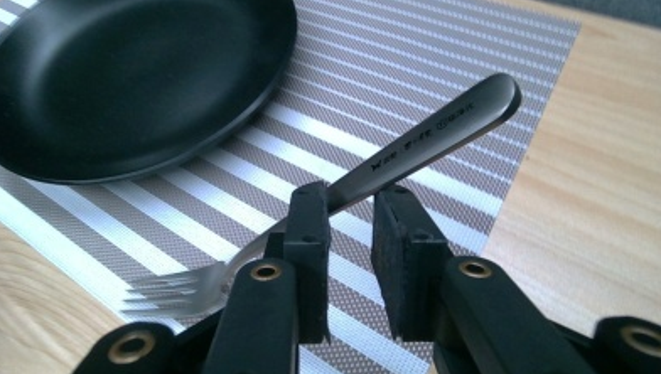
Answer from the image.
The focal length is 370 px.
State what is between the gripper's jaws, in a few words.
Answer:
A metal fork
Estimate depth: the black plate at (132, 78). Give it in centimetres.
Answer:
24.7 cm
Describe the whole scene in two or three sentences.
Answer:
A black gripper reaches in from the bottom of the view, with a metal fork between its jaws. The fork is over a striped grey and white placemat, and part of a round black plate is at the upper left. The placemat lies on a light wood-look surface.
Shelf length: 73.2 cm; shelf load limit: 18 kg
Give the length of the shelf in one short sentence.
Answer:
The shelf is 73.2 cm long.
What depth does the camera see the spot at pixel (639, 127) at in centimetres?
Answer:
20.7 cm
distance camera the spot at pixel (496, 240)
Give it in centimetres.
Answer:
18.3 cm
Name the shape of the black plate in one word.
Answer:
Round
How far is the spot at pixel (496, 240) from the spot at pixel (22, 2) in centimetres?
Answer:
42.4 cm
